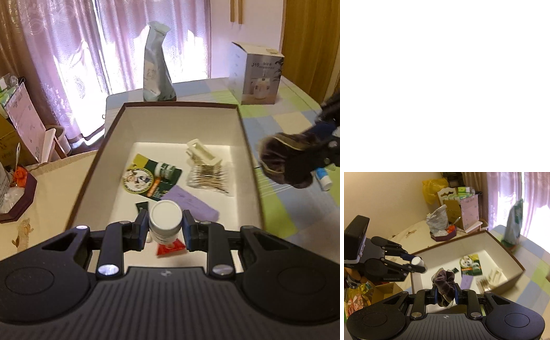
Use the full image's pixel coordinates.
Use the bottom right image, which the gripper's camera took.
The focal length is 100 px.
camera range to the dark velvet scrunchie at column 445, row 281:
12.2 cm.
the open cardboard box at column 384, row 292 distance from viewpoint:
69.5 cm.
depth to pixel column 459, row 261:
47.0 cm.
depth to pixel column 418, row 184:
121.6 cm.
distance camera to pixel column 434, row 178:
128.7 cm.
d(the open cardboard box at column 384, row 292, pixel column 421, row 247):
60.5 cm.
pixel column 421, row 247-pixel column 362, row 294 closer to camera:
Pixel column 362, row 294.
pixel column 390, row 193 camera range:
107.9 cm.
